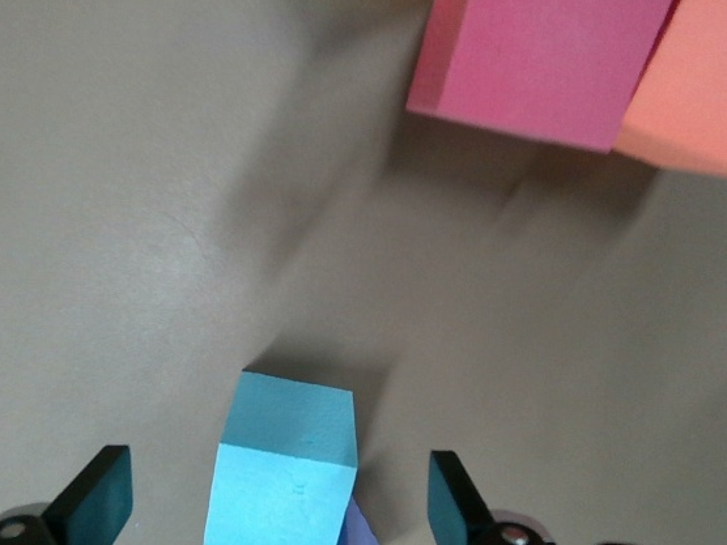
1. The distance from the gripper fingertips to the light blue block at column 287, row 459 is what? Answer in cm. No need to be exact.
4cm
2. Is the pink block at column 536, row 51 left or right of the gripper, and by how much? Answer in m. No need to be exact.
0.08m to the right
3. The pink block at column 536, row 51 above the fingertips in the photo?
yes
